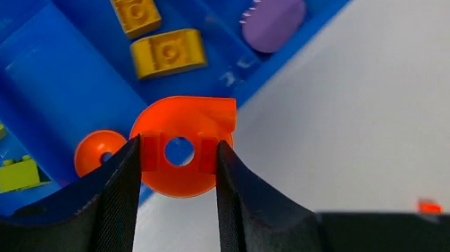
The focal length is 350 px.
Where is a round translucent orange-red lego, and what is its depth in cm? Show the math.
Position in the image: (103, 142)
Opposite edges: (75, 167), (115, 131)
Size in pixels = √((115 - 75)² + (167 - 131)²) = 54 px
Physical size ≈ 4.3 cm
Distance from the camera = focal length · physical size / size in pixels = 350 · 4.3 / 54 = 27.9 cm
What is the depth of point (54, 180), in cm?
23.9
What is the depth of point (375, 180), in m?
0.308
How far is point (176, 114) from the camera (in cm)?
15.2
